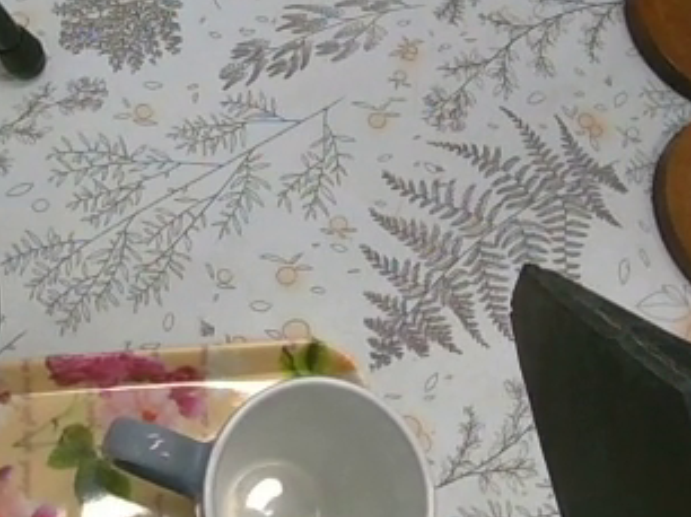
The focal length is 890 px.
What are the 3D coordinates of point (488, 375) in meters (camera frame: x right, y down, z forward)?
(0.059, 0.049, 0.386)

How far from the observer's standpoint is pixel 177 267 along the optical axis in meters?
0.37

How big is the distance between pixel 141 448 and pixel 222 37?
21.0 cm

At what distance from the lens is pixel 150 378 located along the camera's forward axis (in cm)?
34.5

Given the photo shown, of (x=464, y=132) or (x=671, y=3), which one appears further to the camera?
(x=671, y=3)

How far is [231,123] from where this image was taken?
1.290 feet

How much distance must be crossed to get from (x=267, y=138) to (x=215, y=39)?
0.06m

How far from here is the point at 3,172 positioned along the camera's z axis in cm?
36.1

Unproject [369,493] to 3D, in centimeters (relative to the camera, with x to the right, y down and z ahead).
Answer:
(0.7, 7.4, 29.1)

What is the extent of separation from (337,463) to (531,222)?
0.17 meters

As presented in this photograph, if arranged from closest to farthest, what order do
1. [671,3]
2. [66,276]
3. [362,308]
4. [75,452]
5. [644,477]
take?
[644,477], [75,452], [66,276], [362,308], [671,3]

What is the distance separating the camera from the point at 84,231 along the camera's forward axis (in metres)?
0.36

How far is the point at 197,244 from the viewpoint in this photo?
0.37 metres

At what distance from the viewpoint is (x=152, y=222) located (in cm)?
37.1

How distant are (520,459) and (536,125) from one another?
157mm

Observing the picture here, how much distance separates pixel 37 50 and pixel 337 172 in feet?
0.47

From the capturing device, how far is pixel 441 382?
381 mm

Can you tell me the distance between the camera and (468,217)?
40.7 centimetres

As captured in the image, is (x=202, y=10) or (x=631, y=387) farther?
(x=202, y=10)

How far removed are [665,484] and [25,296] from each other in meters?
0.29

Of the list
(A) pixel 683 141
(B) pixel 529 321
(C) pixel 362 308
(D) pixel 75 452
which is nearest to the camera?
(B) pixel 529 321

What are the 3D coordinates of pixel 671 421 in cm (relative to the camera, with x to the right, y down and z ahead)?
(3.4, 1.7, 9.9)
